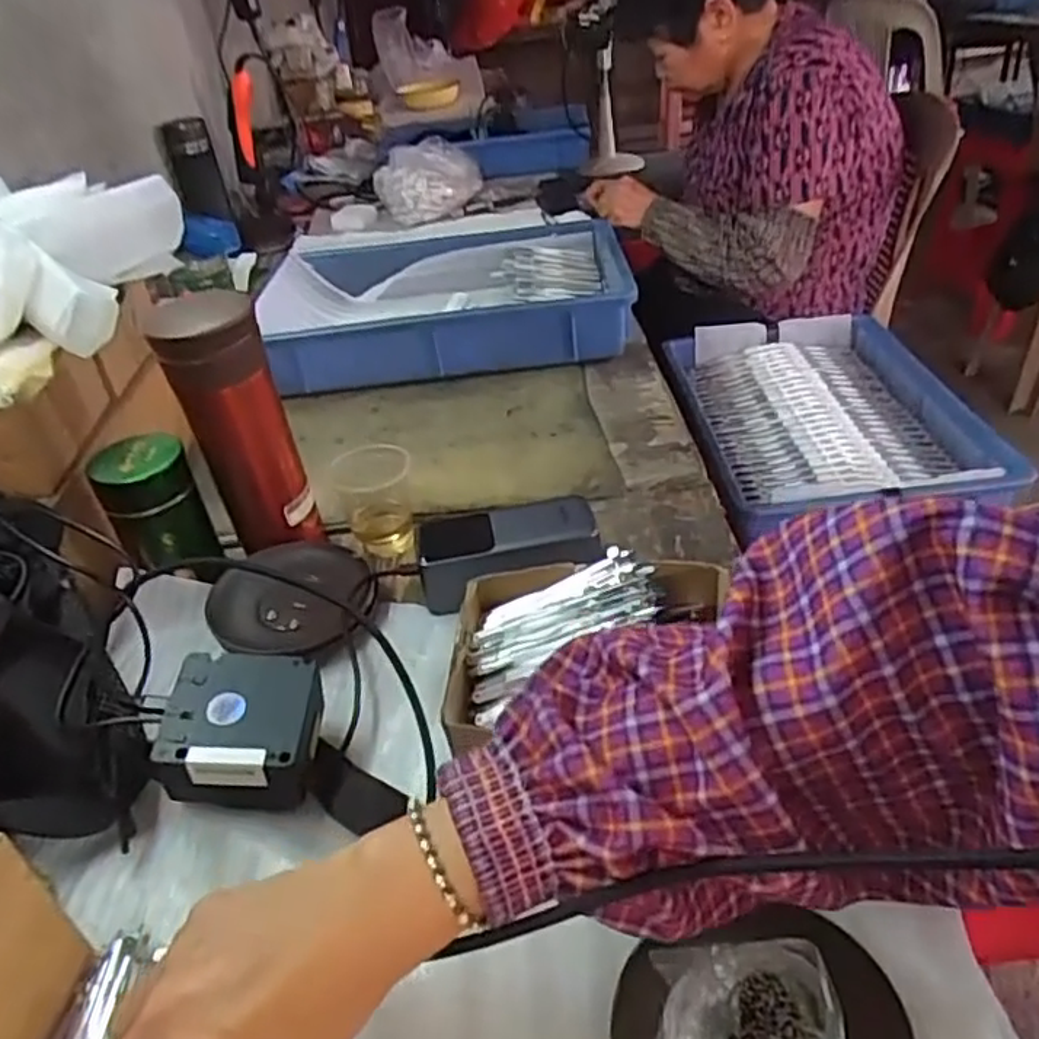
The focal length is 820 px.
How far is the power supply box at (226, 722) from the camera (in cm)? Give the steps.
Edges: (152, 743), (318, 742)
True size ≈ 9.6 cm
Size in the image = √((318 - 152)² + (743 - 742)²) = 166 px
Depth = focal length × true size / size in the image = 820 × 9.6 / 166 = 47.4 cm
